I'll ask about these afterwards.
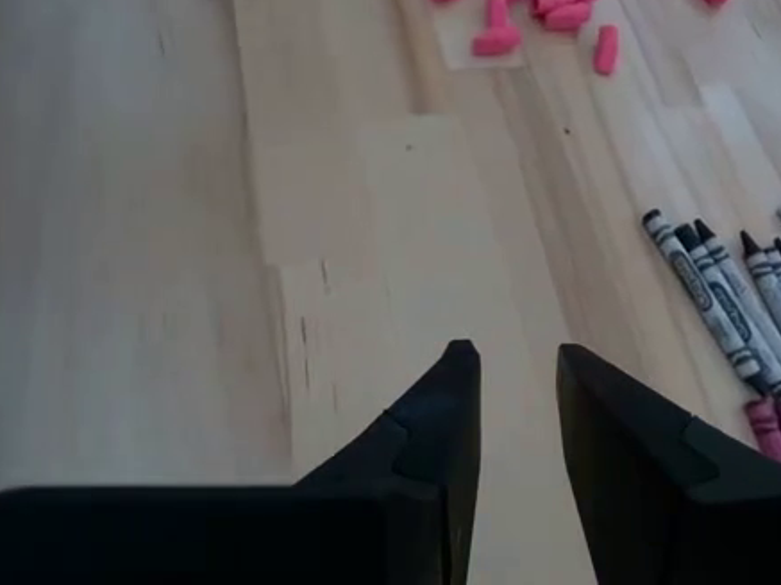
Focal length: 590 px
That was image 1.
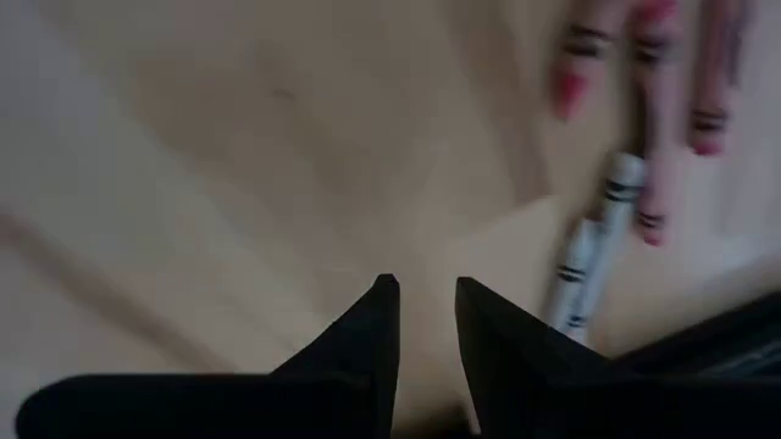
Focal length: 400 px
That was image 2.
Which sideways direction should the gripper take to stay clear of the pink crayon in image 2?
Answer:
left
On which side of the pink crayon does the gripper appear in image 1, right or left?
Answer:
left
